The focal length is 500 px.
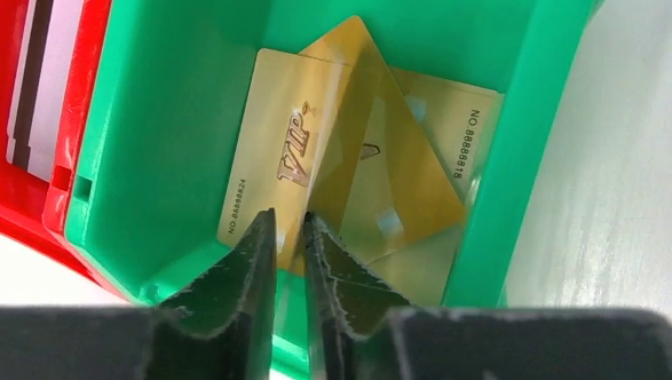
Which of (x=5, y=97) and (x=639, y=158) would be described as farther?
(x=5, y=97)

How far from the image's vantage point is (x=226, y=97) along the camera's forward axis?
18.7 centimetres

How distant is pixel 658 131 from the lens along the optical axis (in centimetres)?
16.6

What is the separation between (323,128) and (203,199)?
5.5 cm

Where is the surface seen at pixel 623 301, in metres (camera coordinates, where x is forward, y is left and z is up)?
(0.173, -0.094, -0.037)

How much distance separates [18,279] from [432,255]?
223 millimetres

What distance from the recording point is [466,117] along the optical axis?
17.6cm

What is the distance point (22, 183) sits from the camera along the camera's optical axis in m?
0.218

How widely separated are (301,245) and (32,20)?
166 mm

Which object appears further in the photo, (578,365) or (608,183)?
(608,183)

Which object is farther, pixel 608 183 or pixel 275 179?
pixel 275 179

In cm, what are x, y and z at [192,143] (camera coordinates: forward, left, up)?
(17.5, 5.2, 1.7)

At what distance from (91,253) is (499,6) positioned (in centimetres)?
15.8

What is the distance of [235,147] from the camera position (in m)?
0.204

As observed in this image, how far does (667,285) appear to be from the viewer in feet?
0.553

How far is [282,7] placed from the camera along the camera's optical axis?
0.645 ft

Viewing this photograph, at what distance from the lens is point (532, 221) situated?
0.589 feet
